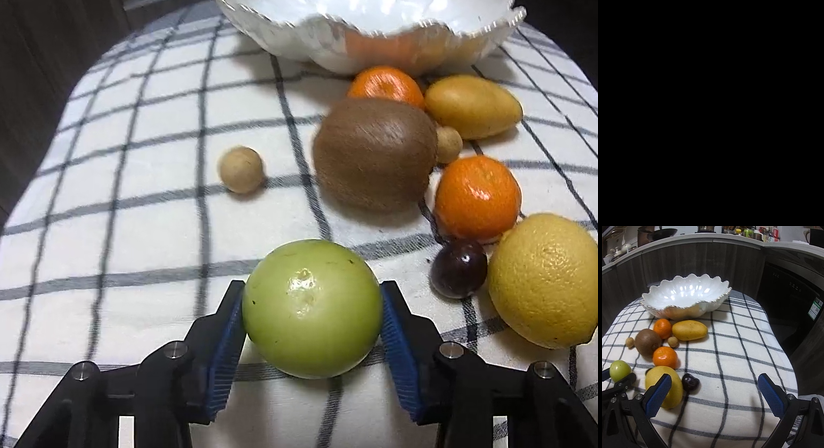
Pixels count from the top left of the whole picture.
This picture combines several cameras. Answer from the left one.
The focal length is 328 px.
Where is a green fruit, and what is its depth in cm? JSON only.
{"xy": [313, 308], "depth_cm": 8.9}
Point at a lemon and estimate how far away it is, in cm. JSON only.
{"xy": [549, 280], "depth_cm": 9.5}
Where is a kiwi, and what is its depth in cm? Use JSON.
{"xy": [375, 155], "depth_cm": 14.1}
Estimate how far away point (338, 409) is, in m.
0.114
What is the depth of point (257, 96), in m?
0.237
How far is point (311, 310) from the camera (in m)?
0.088
